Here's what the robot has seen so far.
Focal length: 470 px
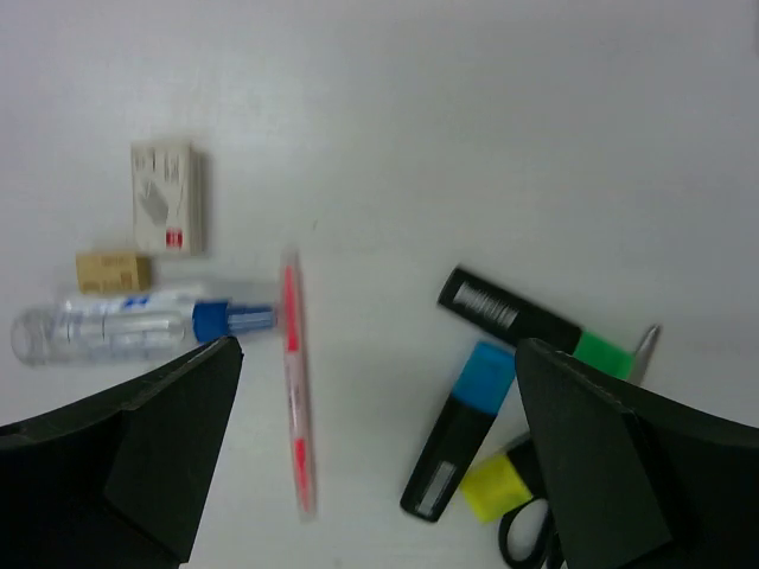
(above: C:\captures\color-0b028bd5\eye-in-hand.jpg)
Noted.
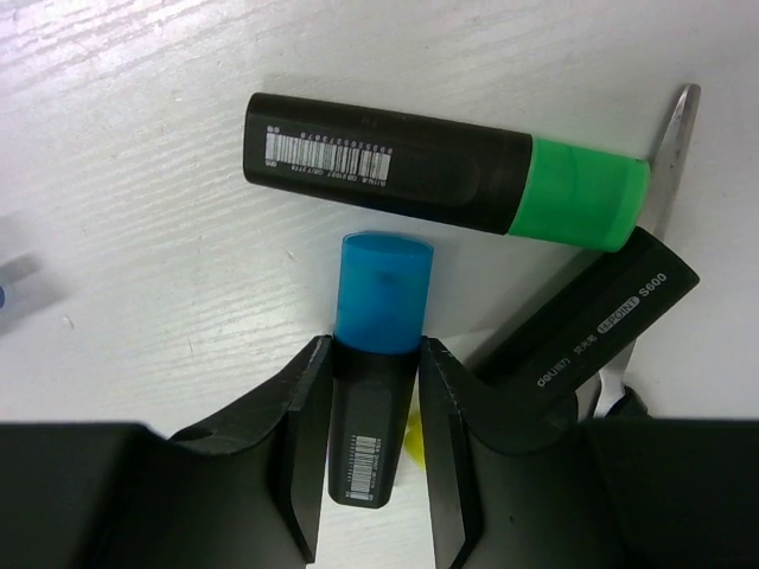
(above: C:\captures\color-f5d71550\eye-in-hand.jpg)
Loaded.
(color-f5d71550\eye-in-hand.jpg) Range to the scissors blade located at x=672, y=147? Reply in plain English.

As far as I can tell, the scissors blade located at x=672, y=147 is 129 mm from the camera.

